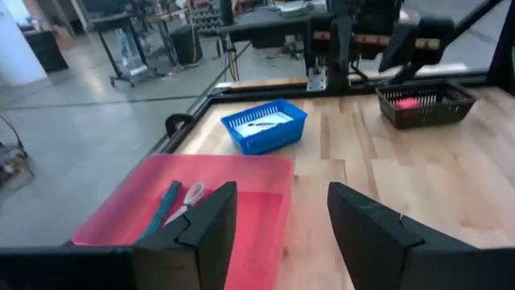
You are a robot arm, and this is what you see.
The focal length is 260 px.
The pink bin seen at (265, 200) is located 31.2 centimetres from the end effector's fingertips.
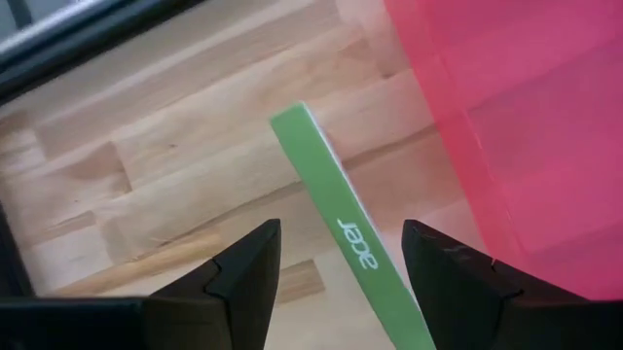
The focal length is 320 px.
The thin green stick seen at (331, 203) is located 1.5 centimetres from the end effector's fingertips.
